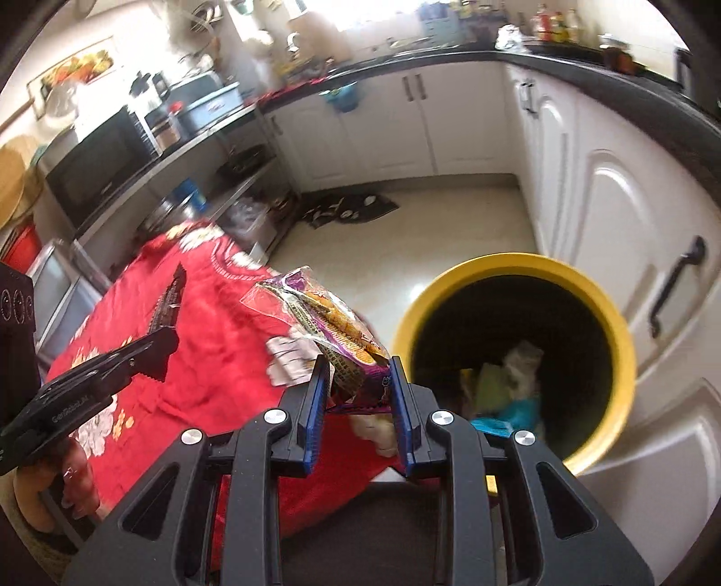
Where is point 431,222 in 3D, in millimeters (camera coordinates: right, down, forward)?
(343, -344, 1232)

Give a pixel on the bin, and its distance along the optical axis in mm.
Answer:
[518, 266], 298 mm

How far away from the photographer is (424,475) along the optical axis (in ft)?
0.216

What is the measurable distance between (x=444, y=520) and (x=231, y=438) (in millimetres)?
65

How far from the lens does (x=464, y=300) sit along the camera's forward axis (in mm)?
333

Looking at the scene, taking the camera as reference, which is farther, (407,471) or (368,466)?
(368,466)

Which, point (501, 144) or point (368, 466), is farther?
point (501, 144)

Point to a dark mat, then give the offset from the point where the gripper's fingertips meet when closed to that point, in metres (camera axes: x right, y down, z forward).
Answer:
(347, 209), offset (-0.065, -0.522, 1.371)

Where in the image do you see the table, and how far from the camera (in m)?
(212,324), 0.322 m

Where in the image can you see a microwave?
[99,162]

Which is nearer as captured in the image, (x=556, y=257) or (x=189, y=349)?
(x=189, y=349)

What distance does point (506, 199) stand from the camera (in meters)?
1.163

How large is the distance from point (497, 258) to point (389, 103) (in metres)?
1.146

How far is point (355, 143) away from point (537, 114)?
0.964 meters

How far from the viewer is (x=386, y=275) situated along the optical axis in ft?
3.627

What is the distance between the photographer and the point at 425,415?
3.25 inches

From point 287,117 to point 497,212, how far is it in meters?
1.195

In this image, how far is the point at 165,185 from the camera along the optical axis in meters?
1.132

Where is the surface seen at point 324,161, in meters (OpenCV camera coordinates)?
(-0.193, -0.769, 1.434)

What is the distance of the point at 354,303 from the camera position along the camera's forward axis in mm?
1066

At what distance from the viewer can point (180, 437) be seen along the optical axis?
61mm
